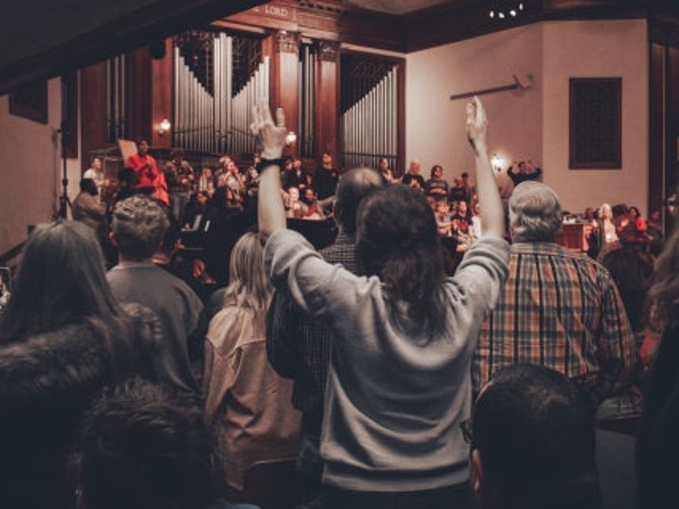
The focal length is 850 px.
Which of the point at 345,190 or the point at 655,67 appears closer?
the point at 345,190

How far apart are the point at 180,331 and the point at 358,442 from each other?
106 centimetres

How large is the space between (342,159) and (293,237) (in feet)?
47.5

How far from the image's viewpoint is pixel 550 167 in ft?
47.7

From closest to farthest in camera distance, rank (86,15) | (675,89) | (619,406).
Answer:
(619,406), (86,15), (675,89)

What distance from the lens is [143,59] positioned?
44.3ft

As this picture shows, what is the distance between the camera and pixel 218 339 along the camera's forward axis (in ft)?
9.71

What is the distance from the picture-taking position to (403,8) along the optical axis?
16.6 metres

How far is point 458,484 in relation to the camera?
1.84 meters

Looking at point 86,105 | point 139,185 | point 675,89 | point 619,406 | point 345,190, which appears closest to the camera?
point 345,190

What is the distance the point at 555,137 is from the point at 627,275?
10559mm

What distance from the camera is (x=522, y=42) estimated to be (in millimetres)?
14916

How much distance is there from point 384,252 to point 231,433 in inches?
52.8

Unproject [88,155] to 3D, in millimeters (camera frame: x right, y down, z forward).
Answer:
(-3606, -1430, 12407)

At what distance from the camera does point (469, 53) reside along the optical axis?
52.2 ft

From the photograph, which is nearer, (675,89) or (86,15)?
(86,15)

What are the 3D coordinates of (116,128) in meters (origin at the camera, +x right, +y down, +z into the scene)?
(-3.38, -1.92, 13.09)

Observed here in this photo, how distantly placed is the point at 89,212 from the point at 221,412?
3.29 m

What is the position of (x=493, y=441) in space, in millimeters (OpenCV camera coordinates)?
(262, 317, 1425)

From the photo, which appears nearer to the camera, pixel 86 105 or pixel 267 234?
pixel 267 234

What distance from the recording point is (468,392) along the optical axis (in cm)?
190

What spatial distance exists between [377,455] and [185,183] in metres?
10.0

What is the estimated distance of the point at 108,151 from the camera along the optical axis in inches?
479
